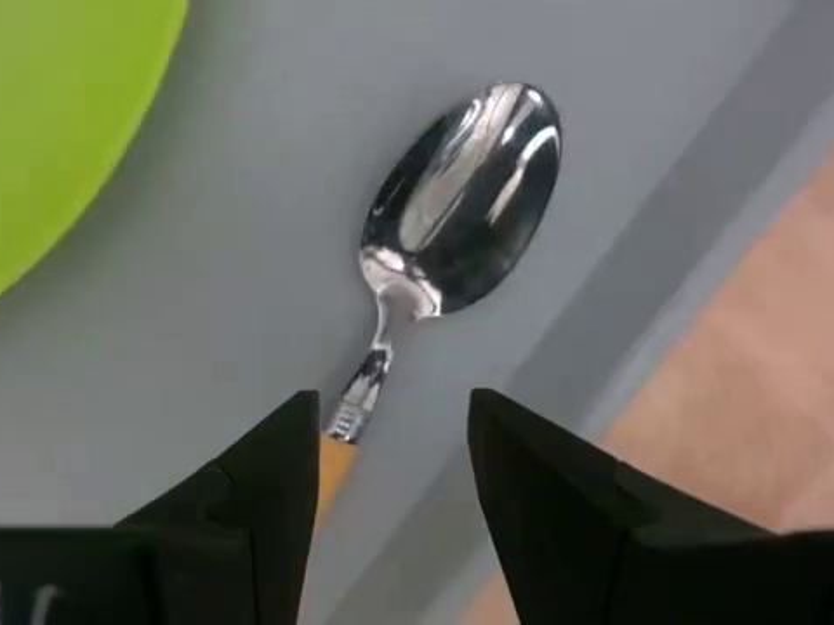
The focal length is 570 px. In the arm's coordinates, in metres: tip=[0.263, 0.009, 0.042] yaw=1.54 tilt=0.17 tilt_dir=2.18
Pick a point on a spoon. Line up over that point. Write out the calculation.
Spoon: pixel (464, 193)
Where the gripper would land: (352, 337)
Offset right in the image ≈ 0.029 m
Offset up in the image ≈ 0.040 m
Image right, in the arm's axes = (cos(yaw), sin(yaw)) = (cos(1.54), sin(1.54)) = (0.031, 1.000)
Image up, in the arm's axes = (-sin(yaw), cos(yaw)) = (-1.000, 0.031)
Move = offset right · image right + offset up · image up = 0.029 · (0.031, 1.000) + 0.040 · (-1.000, 0.031) = (-0.039, 0.030) m
Target = tip + move = (0.263, 0.009) + (-0.039, 0.030) = (0.224, 0.039) m
Distance to move = √((-0.039)² + 0.030²) = 0.049 m
Lined up already (within 0.02 m)? 0.049 ≥ 0.02, so no
